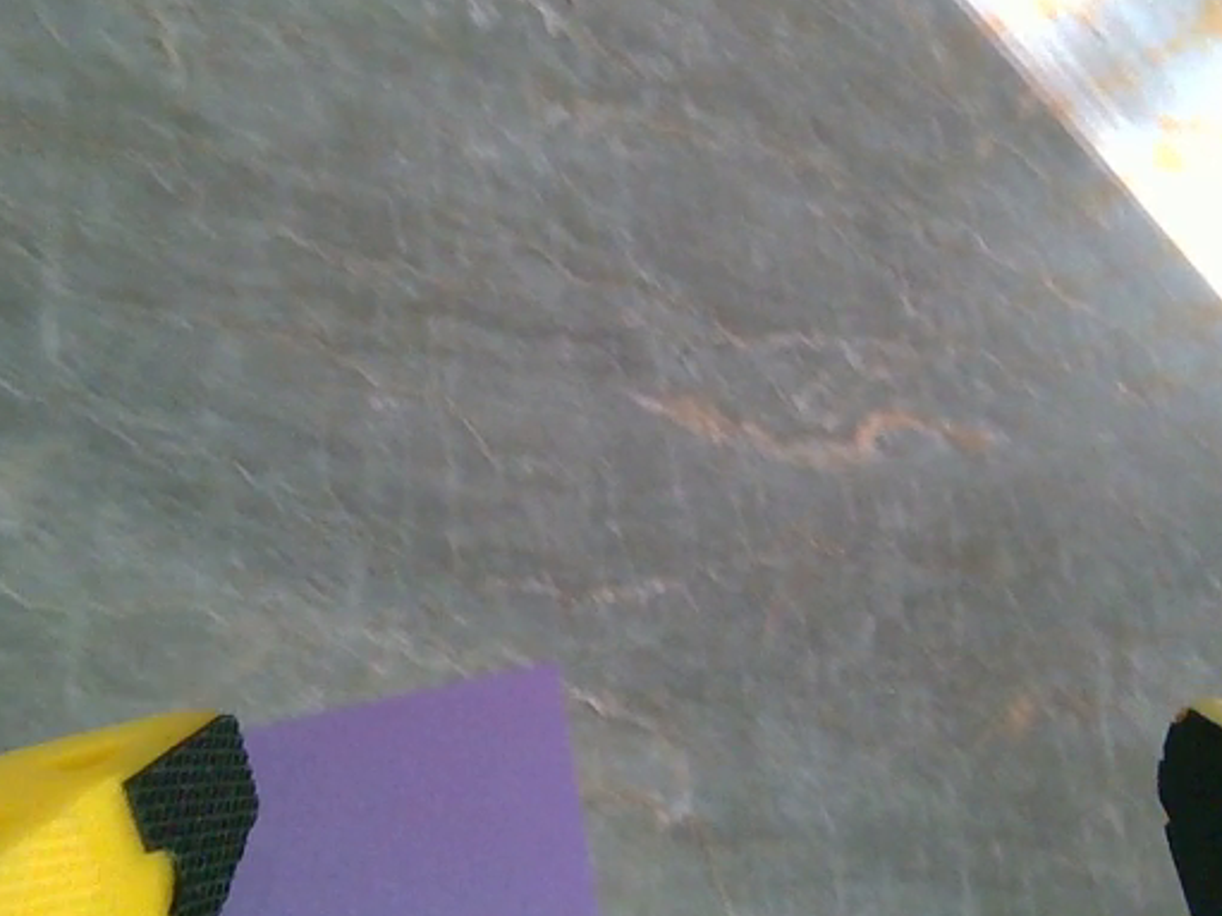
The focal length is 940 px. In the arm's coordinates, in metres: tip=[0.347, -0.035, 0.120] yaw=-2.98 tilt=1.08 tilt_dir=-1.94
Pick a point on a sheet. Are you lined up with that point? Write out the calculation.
Sheet: at (419, 835)
Where the gripper would land, going straight down: (284, 782)
Offset right in the image ≈ 0.027 m
Offset up in the image ≈ -0.009 m
Image right, in the arm's axes = (cos(yaw), sin(yaw)) = (cos(-2.98), sin(-2.98)) = (-0.987, -0.161)
Image up, in the arm's axes = (-sin(yaw), cos(yaw)) = (0.161, -0.987)
Move = offset right × image right + offset up × image up = 0.027 × (-0.987, -0.161) + (-0.009) × (0.161, -0.987) = (-0.028, 0.005) m
New position = tip + move = (0.347, -0.035) + (-0.028, 0.005) = (0.319, -0.030) m
Distance to move = √((-0.028)² + 0.005²) = 0.028 m
Lined up (within 0.02 m)? 0.028 ≥ 0.02, so no
